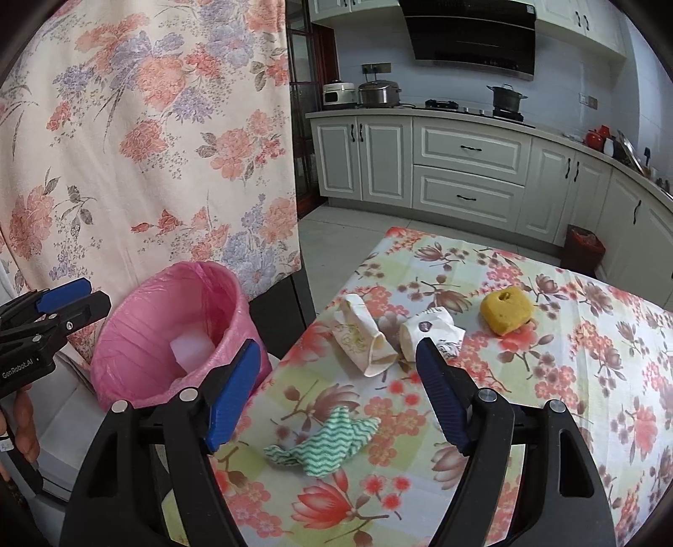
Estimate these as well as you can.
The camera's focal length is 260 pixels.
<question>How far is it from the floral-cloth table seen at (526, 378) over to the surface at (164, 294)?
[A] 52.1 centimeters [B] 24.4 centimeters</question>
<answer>A</answer>
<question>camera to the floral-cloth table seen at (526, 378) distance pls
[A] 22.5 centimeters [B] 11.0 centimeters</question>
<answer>A</answer>
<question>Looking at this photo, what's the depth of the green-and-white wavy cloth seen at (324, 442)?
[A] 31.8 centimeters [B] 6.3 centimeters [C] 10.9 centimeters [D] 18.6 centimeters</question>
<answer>D</answer>
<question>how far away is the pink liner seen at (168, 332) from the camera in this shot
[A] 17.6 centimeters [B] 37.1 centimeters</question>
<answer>B</answer>
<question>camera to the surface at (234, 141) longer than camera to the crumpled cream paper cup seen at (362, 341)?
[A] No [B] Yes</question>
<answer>B</answer>
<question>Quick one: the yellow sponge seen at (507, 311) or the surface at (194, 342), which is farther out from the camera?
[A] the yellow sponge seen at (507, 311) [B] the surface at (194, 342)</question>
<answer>B</answer>
